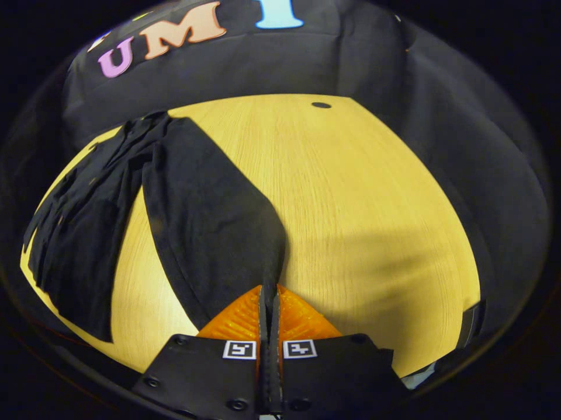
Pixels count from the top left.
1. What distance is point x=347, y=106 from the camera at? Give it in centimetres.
47.0 cm
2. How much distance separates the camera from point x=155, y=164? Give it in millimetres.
244 mm
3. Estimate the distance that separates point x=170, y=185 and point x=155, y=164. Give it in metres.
0.061 m
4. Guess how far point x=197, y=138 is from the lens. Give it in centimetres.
30.6 cm
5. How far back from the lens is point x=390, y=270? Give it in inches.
6.4 in
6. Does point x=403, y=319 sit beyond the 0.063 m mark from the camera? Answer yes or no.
Yes
